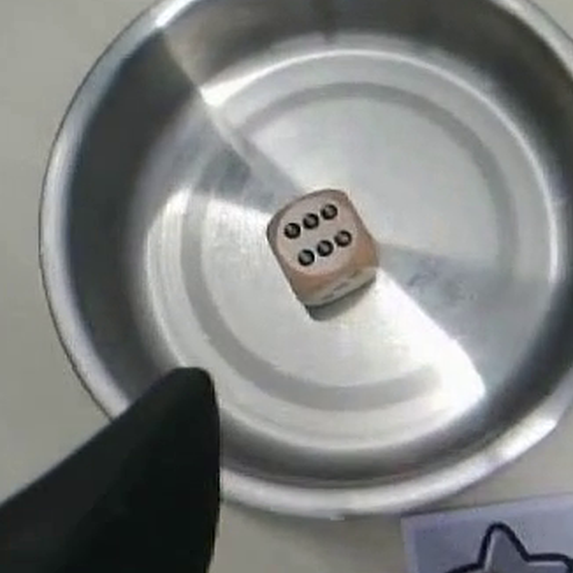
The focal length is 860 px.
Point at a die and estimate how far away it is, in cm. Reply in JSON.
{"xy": [324, 246], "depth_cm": 26.2}
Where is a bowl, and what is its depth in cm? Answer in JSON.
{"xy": [382, 71], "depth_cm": 31.5}
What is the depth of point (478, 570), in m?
0.267
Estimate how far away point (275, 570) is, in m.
0.270
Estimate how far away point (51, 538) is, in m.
0.074
